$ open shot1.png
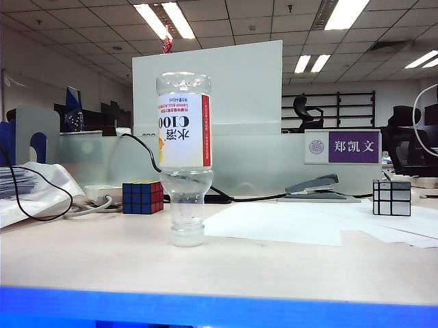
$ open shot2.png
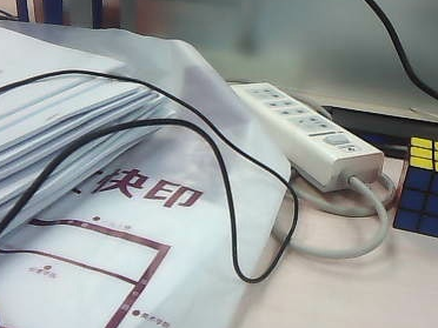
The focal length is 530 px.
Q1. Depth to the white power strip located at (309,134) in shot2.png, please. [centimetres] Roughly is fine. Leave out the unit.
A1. 46

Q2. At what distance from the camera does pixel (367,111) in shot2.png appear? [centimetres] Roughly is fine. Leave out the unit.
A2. 62

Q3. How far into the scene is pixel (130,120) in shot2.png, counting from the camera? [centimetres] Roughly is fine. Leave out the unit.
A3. 41

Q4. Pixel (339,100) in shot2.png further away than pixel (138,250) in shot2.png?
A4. Yes.

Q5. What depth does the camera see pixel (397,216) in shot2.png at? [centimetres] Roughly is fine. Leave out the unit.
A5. 41

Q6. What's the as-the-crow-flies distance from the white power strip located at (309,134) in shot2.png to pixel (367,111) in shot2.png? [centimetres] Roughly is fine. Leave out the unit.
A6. 18

